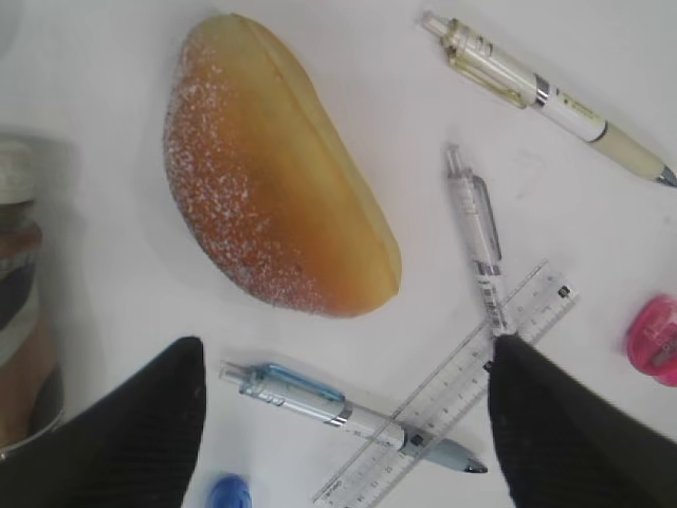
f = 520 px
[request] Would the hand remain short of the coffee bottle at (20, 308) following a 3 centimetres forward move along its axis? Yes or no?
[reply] Yes.
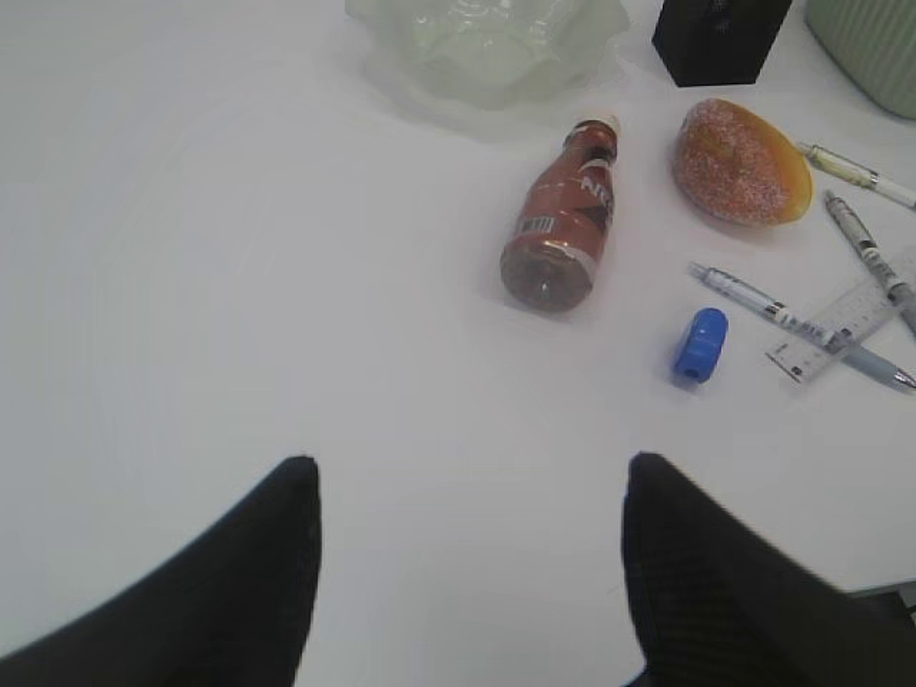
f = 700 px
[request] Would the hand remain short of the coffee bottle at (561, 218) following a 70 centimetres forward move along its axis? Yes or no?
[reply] No.
